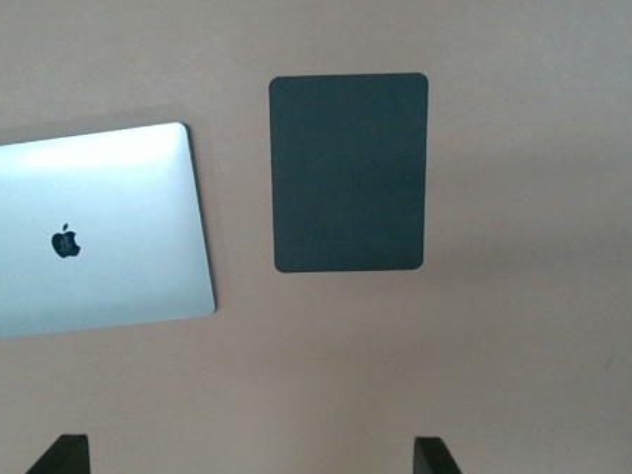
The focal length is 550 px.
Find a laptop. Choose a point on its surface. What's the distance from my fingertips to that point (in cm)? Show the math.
Where the fingertips would meet: at (251, 465), depth ≈ 16.4 cm
Laptop: at (61, 233), depth ≈ 59.8 cm
Forward = object depth - fingertip depth = 59.8 - 16.4 = 43.4 cm
Right of the fingertips ≈ -23.4 cm
Down from the fingertips ≈ -8.8 cm
Distance = √(forward² + right² + down²) = √(43.4² + (-23.4)² + (-8.8)²) = 50.1 cm
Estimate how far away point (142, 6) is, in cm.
55.2
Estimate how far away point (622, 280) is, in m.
0.616
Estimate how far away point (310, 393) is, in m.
0.648
